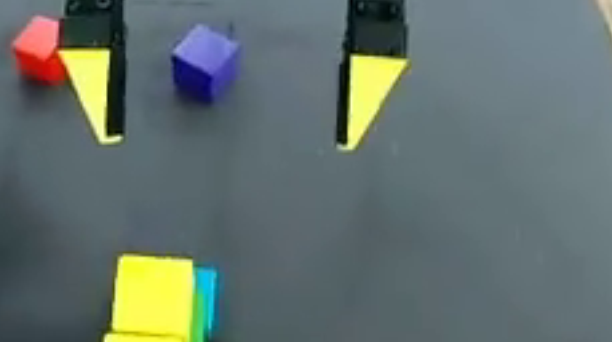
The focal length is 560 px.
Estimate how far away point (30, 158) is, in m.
0.324
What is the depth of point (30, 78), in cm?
34.2
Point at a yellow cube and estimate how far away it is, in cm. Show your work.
Pixel: (153, 287)
Edges: (150, 332), (157, 257)
Size in the image = √((157 - 150)² + (332 - 257)²) = 75 px
Physical size ≈ 3.0 cm
Depth = focal length · physical size / size in the image = 560 · 3.0 / 75 = 22.4 cm
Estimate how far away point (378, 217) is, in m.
0.341
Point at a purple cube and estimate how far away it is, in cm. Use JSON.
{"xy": [207, 60], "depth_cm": 32.5}
